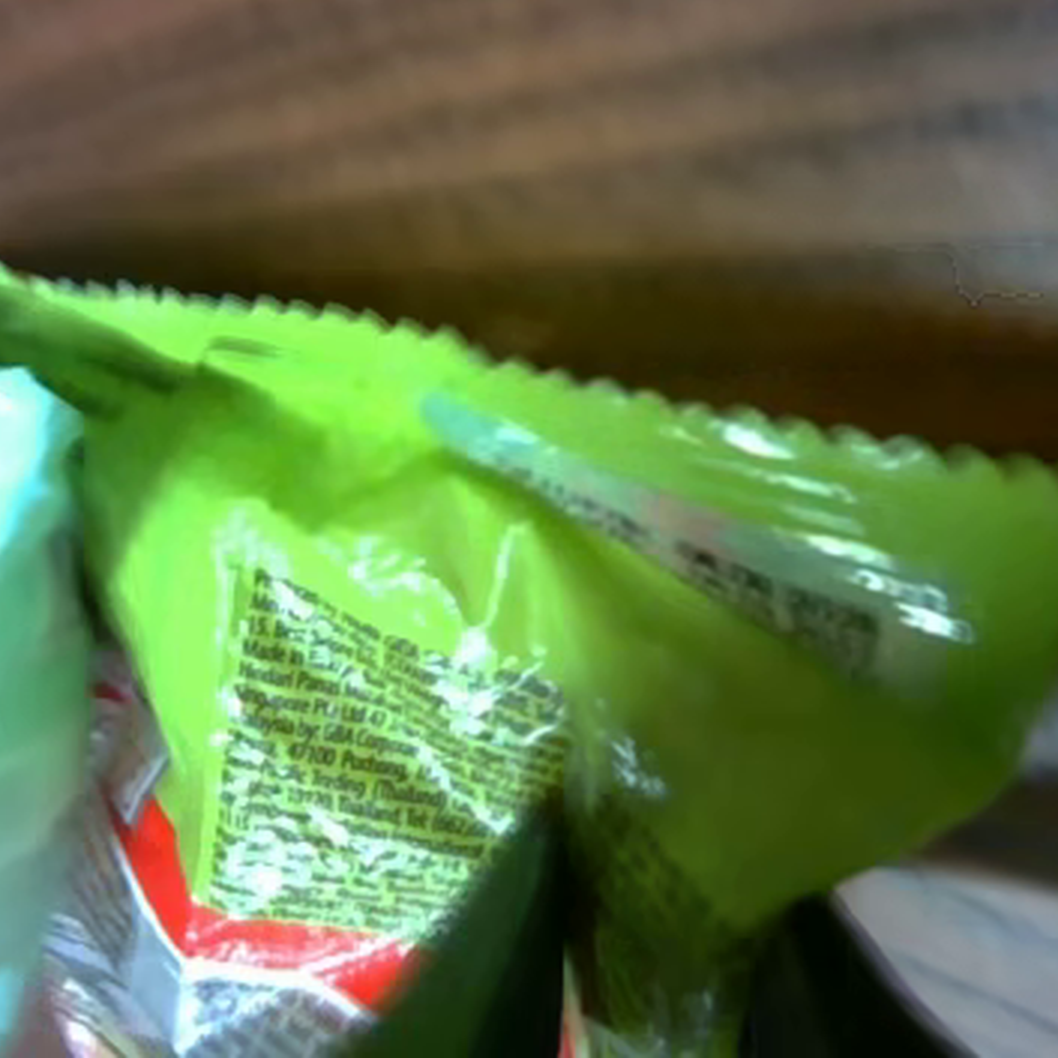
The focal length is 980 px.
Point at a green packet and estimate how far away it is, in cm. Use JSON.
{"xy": [490, 582], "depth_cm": 8.5}
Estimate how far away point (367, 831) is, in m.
0.092
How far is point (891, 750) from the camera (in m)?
0.075
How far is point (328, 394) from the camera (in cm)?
9.4
